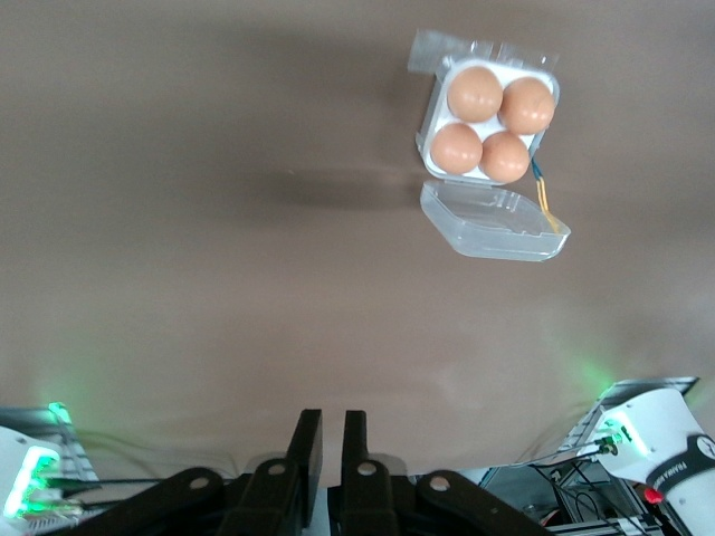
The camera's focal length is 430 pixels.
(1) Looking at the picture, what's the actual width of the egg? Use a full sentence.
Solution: The true width of the egg is 1.6 inches.
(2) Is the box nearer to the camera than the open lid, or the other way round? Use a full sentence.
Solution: Between the open lid and the box, the one that comes first in depth is the open lid.
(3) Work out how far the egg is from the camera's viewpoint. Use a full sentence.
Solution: The range from the camera to the egg is 13.0 inches.
